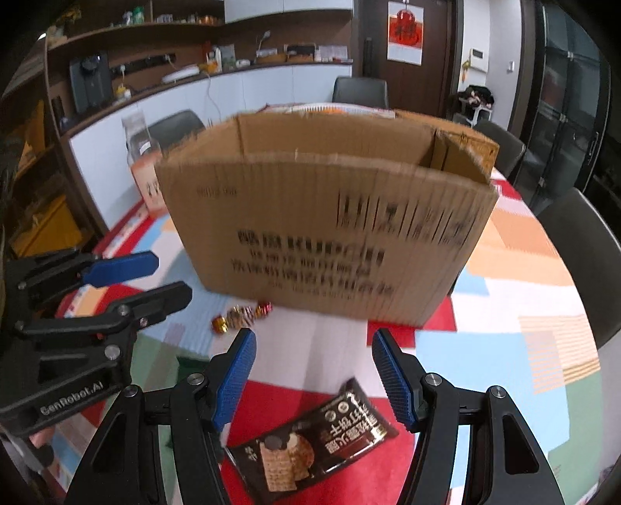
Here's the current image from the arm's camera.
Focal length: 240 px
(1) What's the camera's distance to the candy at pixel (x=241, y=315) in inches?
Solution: 8.3 in.
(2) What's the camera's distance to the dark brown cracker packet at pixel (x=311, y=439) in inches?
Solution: 5.5 in.
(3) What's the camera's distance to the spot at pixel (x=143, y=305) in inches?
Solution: 4.0 in.
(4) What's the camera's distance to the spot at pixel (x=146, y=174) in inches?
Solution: 11.4 in.
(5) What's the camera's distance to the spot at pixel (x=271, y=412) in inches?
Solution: 6.6 in.
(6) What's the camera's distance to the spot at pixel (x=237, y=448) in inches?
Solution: 5.2 in.
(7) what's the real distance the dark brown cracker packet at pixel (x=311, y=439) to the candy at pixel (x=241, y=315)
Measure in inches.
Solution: 4.9 in.
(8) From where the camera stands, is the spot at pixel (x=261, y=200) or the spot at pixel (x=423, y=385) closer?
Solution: The spot at pixel (x=423, y=385).
